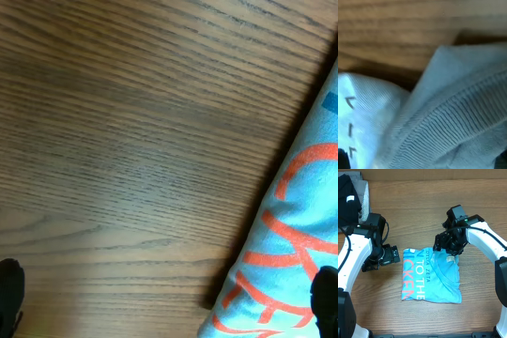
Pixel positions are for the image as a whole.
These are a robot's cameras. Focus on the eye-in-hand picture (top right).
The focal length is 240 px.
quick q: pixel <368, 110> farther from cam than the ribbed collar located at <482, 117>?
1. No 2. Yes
2.
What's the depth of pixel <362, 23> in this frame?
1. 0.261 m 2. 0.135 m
2.
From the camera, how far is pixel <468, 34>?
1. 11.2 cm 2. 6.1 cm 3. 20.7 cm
1.
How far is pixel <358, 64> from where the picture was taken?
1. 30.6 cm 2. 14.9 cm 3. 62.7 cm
2.
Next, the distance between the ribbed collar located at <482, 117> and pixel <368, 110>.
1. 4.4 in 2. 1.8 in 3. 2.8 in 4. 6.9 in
3.
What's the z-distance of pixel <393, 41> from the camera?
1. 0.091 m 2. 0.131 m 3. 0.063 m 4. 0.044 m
2.
